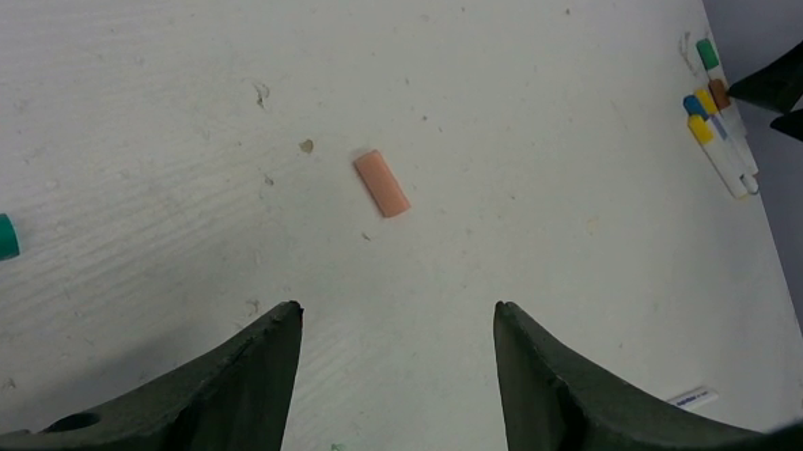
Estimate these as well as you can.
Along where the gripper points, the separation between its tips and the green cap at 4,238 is 1.4 cm.
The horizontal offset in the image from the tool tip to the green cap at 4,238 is 11.1 cm left.
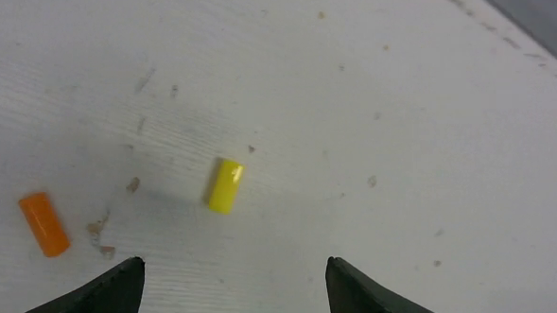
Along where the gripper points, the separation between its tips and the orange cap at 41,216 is 3.2 cm.
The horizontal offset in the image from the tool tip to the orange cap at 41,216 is 9.7 cm left.
